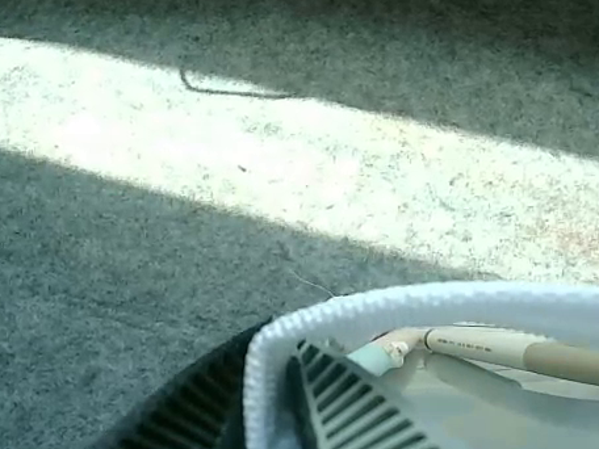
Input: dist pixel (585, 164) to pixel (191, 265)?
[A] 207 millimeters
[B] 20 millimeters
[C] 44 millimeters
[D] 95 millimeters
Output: [A] 207 millimeters
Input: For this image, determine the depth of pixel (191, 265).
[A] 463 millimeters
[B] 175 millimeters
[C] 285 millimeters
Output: [C] 285 millimeters
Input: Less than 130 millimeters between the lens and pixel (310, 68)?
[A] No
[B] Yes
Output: [A] No
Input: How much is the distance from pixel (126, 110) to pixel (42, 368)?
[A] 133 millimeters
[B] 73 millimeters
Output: [A] 133 millimeters
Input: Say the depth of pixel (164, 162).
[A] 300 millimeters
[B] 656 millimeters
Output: [A] 300 millimeters
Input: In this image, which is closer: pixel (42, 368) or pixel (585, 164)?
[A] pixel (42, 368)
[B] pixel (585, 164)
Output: [A] pixel (42, 368)
